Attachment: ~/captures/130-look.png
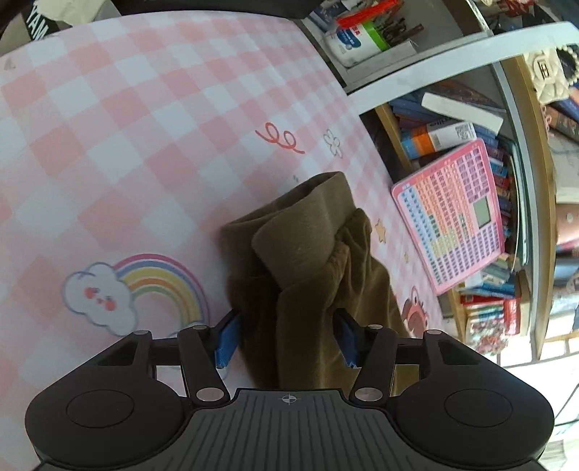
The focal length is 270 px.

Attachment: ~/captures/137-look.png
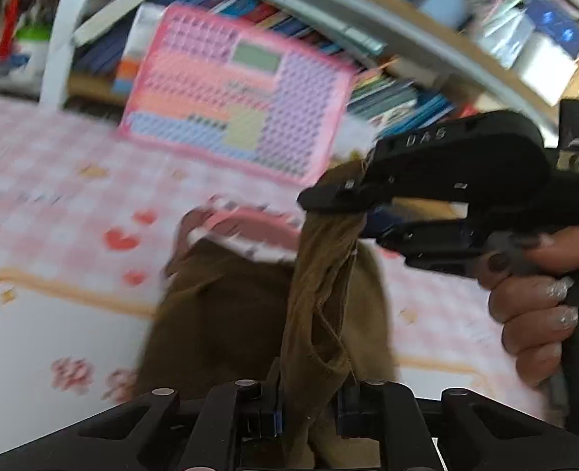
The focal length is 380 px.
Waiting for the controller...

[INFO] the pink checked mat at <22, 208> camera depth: 297 millimeters.
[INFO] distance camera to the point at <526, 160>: 147 millimeters.
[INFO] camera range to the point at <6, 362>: 182 millimeters.
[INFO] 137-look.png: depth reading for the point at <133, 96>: 470 millimeters.
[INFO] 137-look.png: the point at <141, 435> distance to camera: 68 millimeters.
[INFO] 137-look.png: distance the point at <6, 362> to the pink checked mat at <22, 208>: 172 millimeters.
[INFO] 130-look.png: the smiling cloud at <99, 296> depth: 104 millimeters.
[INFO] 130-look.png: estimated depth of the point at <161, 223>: 136 millimeters.
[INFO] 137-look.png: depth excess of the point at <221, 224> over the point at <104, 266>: 116 millimeters.
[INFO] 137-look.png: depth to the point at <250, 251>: 387 millimeters.
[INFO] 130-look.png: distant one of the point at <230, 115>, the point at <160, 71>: The point at <230, 115>.
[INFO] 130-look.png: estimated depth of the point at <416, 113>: 432 millimeters.
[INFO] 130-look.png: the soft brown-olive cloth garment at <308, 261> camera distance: 136 millimeters.
